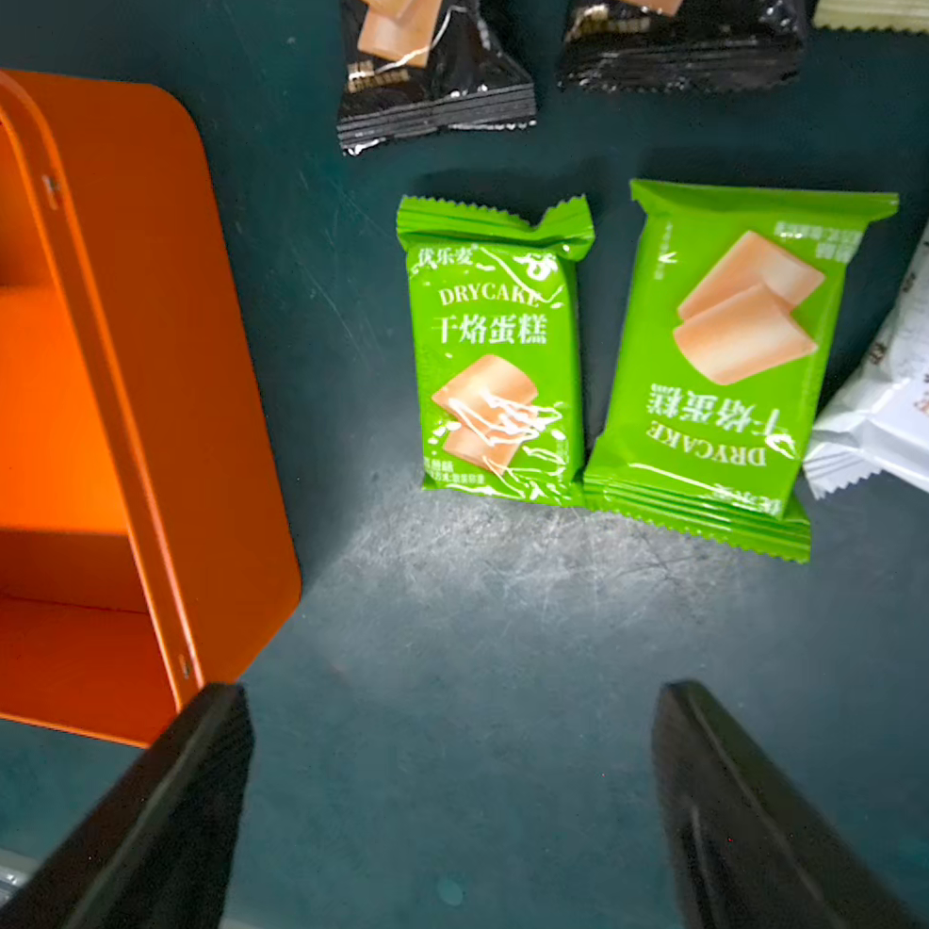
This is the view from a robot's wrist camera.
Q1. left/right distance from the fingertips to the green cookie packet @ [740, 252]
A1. right 64 mm

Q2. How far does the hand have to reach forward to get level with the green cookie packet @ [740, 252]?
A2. 76 mm

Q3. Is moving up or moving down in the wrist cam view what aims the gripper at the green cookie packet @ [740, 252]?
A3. up

